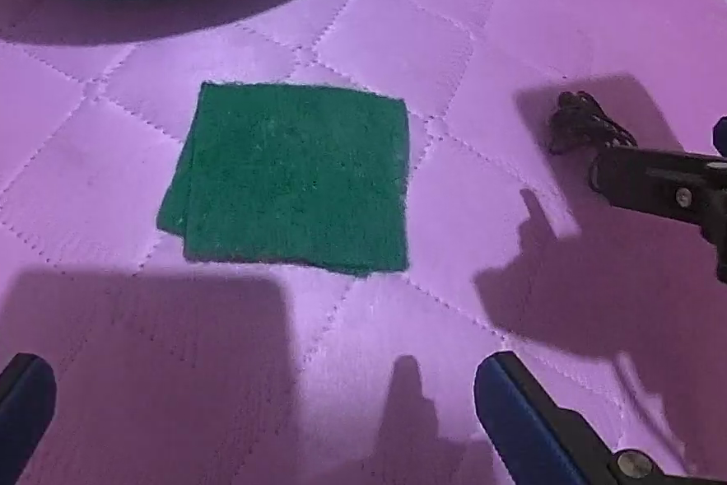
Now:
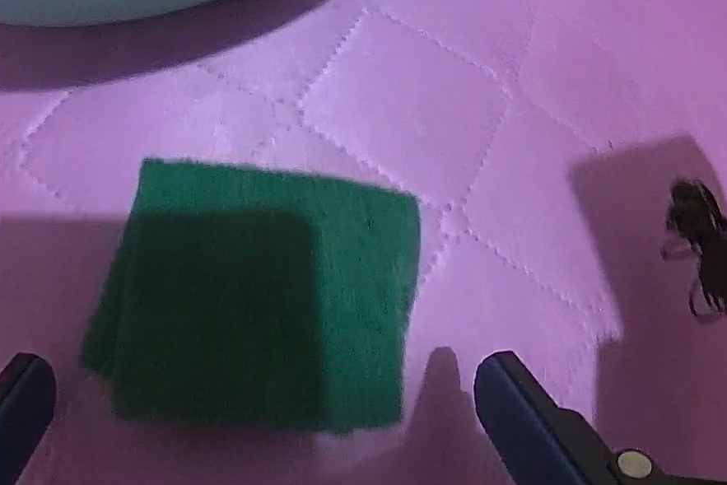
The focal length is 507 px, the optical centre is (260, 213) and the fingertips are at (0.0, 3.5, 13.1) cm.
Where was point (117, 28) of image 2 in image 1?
[169, 0]
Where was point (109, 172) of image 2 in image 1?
[173, 96]
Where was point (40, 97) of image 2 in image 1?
[114, 49]
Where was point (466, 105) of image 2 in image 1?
[442, 48]
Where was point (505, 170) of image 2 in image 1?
[476, 94]
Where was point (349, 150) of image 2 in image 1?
[353, 79]
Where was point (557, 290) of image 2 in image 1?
[525, 181]
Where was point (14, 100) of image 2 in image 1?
[93, 51]
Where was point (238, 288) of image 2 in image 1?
[276, 164]
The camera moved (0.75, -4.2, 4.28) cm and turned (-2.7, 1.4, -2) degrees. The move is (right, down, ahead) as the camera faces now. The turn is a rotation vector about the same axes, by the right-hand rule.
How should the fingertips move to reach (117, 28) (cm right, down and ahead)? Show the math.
Match in image 1: (169, 0)
Lens distortion: too large to triangulate
Depth by eye ≈ 15.8 cm
Right of the camera ≈ -4.8 cm
Down from the camera ≈ -6.2 cm
Offset = (right, down, depth) - fingertips = (-4.8, -6.2, 15.8) - (0.0, 3.5, 13.1) = (-4.8, -9.7, 2.7) cm
Would closing now pinch that exact spot? no
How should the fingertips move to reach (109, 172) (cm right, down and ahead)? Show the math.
Match in image 1: (173, 96)
Lens distortion: small
Without the rotation = (173, 96) rotated by (2.7, -1.4, 2) degrees = (164, 67)
Shift in y = 67 - 172 = -105 px
Pixels from centre = 67 - 213 = -146 px
Depth = (focal length * move down - pixels from centre * move ahead) / shift = (507 * (-4.2) - (-146) * 4.28) / (-105) = (-2129.4 - (-624.88)) / (-105) = -1504.52 / (-105) = 14.3 cm
Right of the camera = (x - centre x) * depth / focal length = (109 - 260) * 14.3 / 507 = -4.3 cm
Down from the camera = (y - centre y) * depth / focal length = (172 - 213) * 14.3 / 507 = -1.2 cm
Offset = (right, down, depth) - fingertips = (-4.3, -1.2, 14.3) - (0.0, 3.5, 13.1) = (-4.3, -4.7, 1.2) cm
Would closing now pinch that exact spot? no
